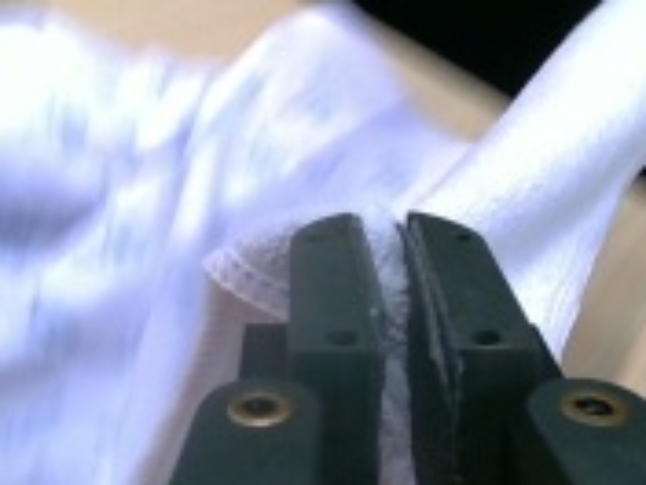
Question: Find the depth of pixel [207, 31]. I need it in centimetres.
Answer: 54.7

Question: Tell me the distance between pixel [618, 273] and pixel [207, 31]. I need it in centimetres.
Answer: 31.1

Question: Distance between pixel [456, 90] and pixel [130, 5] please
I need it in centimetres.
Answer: 24.3

